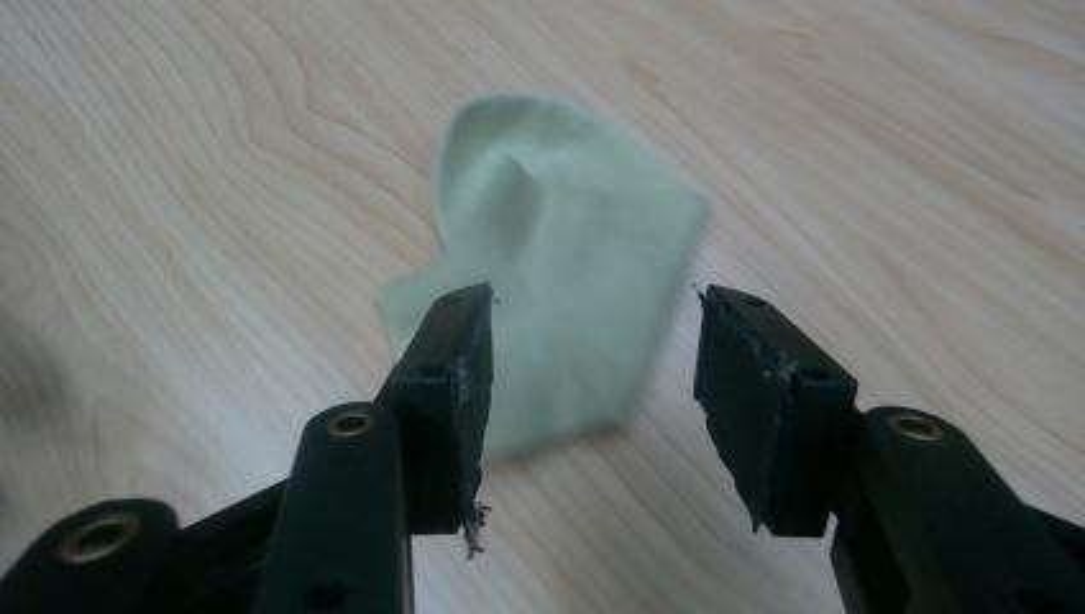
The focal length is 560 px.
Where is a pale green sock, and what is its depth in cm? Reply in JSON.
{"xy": [571, 218], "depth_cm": 18.4}
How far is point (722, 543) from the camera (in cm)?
15.5
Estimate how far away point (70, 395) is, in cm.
17.8
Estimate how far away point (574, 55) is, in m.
0.223
